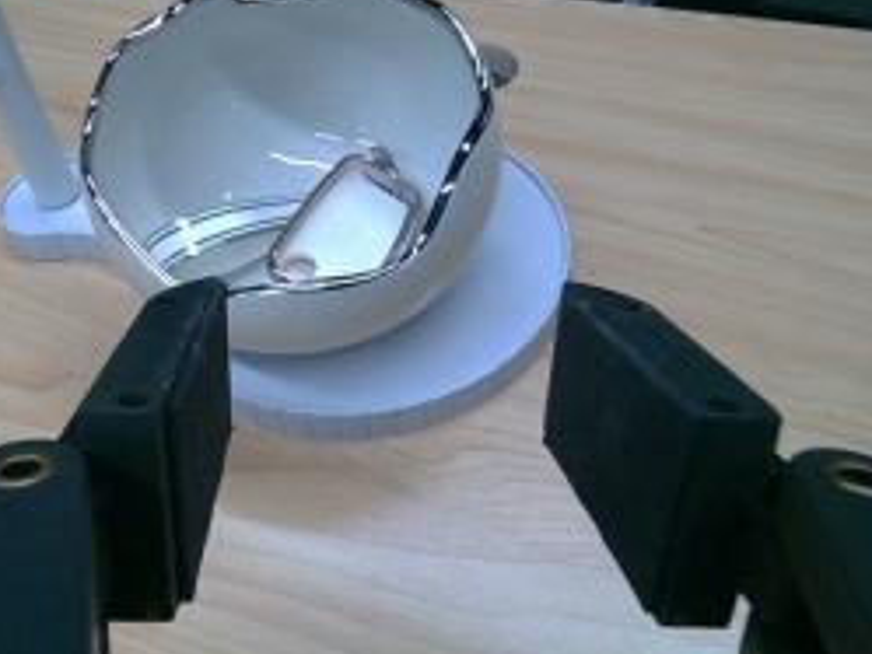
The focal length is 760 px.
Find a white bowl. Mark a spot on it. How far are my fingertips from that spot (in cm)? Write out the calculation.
Where the fingertips would meet: at (388, 358), depth ≈ 11.2 cm
White bowl: at (288, 131), depth ≈ 29.8 cm
Forward = object depth − fingertip depth = 29.8 − 11.2 = 18.6 cm
Right of the fingertips ≈ -2.4 cm
Down from the fingertips ≈ -7.8 cm
Total distance = √(forward² + right² + down²) = √(18.6² + (-2.4)² + (-7.8)²) = 20.3 cm
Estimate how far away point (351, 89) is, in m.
0.290
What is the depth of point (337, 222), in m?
0.275
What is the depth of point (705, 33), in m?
0.400
